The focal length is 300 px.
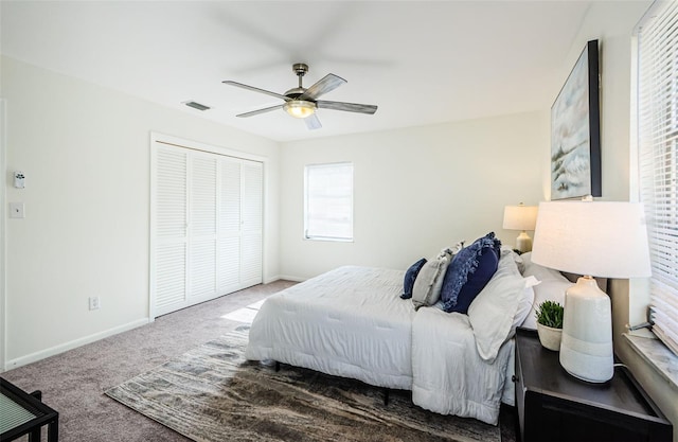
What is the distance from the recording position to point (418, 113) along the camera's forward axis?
3.87 meters

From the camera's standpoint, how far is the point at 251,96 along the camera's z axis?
3.31 meters

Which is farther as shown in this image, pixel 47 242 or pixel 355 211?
pixel 355 211

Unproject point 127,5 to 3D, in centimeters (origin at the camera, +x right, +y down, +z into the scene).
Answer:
(-132, -134, 185)

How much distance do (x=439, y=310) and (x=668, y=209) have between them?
4.34 feet

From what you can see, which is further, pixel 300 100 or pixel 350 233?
pixel 350 233

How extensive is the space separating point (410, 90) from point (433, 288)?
209 centimetres

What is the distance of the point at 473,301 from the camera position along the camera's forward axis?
6.70 ft

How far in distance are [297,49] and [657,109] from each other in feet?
7.09

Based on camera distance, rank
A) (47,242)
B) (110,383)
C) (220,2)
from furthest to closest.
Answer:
(47,242)
(110,383)
(220,2)

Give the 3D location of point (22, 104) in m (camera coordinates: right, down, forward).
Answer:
(-2.67, -0.98, 2.51)

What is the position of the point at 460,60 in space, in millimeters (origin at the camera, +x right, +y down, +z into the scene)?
(1019, -1343, 2490)

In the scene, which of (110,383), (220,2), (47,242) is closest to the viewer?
(220,2)

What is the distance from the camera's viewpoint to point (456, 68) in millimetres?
2623

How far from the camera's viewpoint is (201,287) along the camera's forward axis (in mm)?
4203

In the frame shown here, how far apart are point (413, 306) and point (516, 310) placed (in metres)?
0.69

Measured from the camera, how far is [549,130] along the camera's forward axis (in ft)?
10.1

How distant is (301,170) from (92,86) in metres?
3.03

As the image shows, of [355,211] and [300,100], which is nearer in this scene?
[300,100]

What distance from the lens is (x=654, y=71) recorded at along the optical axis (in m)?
1.14

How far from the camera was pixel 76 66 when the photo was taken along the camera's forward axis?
8.60 ft

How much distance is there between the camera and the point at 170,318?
142 inches

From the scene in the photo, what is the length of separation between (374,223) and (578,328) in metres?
3.67
